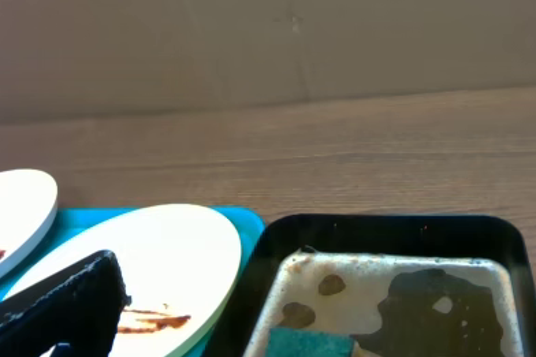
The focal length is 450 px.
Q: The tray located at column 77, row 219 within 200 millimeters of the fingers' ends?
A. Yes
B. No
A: B
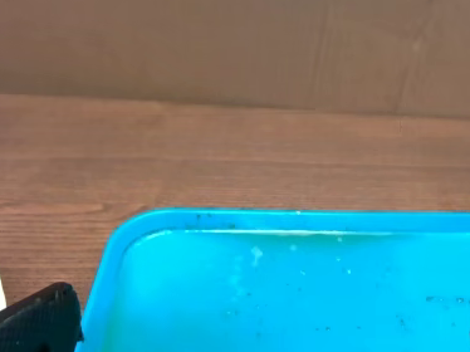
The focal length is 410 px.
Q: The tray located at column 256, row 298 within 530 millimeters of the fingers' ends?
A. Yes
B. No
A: A
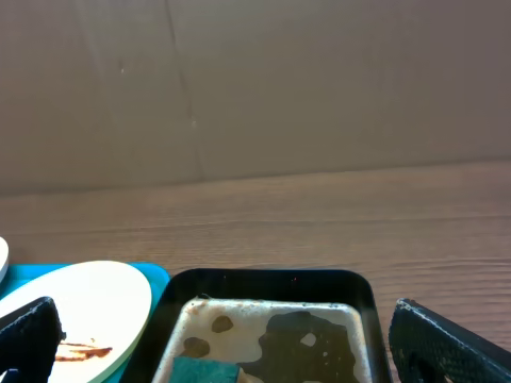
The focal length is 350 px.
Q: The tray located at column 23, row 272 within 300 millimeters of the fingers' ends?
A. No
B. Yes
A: A
